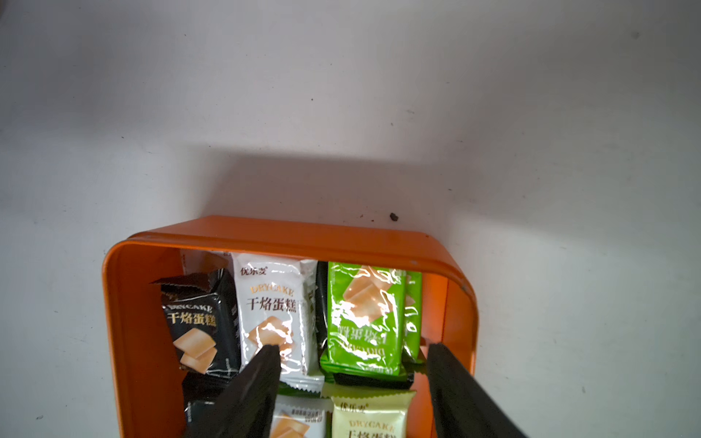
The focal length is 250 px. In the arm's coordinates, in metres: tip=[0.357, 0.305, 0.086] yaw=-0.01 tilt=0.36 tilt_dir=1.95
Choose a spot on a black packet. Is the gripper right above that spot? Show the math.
Black packet: pixel (198, 297)
Going straight down, the gripper lands at: (362, 305)
Offset right in the picture ≈ -0.094 m
Offset up in the picture ≈ 0.001 m
Picture right, in the arm's axes = (cos(yaw), sin(yaw)) = (cos(-0.01), sin(-0.01)) = (1.000, -0.010)
Picture up, in the arm's axes = (-sin(yaw), cos(yaw)) = (0.010, 1.000)
Move = offset right × picture right + offset up × picture up = -0.094 × (1.000, -0.010) + 0.001 × (0.010, 1.000) = (-0.094, 0.002) m
Target = tip + move = (0.357, 0.305) + (-0.094, 0.002) = (0.263, 0.307) m
Length of the move = √((-0.094)² + 0.002²) = 0.094 m
Lined up (within 0.02 m)? 0.094 ≥ 0.02, so no
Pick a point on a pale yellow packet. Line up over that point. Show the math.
Pale yellow packet: pixel (371, 414)
Going straight down, the gripper lands at: (362, 305)
Offset right in the picture ≈ 0.006 m
Offset up in the picture ≈ -0.062 m
Picture right, in the arm's axes = (cos(yaw), sin(yaw)) = (cos(-0.01), sin(-0.01)) = (1.000, -0.010)
Picture up, in the arm's axes = (-sin(yaw), cos(yaw)) = (0.010, 1.000)
Move = offset right × picture right + offset up × picture up = 0.006 × (1.000, -0.010) + (-0.062) × (0.010, 1.000) = (0.005, -0.062) m
Target = tip + move = (0.357, 0.305) + (0.005, -0.062) = (0.362, 0.243) m
Length of the move = √(0.005² + (-0.062)²) = 0.062 m
Lined up to begin with (within 0.02 m)? 0.062 ≥ 0.02, so no
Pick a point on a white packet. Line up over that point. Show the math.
White packet: pixel (276, 281)
Going straight down, the gripper lands at: (362, 305)
Offset right in the picture ≈ -0.049 m
Offset up in the picture ≈ 0.011 m
Picture right, in the arm's axes = (cos(yaw), sin(yaw)) = (cos(-0.01), sin(-0.01)) = (1.000, -0.010)
Picture up, in the arm's axes = (-sin(yaw), cos(yaw)) = (0.010, 1.000)
Move = offset right × picture right + offset up × picture up = -0.049 × (1.000, -0.010) + 0.011 × (0.010, 1.000) = (-0.049, 0.011) m
Target = tip + move = (0.357, 0.305) + (-0.049, 0.011) = (0.308, 0.316) m
Length of the move = √((-0.049)² + 0.011²) = 0.050 m
Lined up to begin with (within 0.02 m)? 0.050 ≥ 0.02, so no
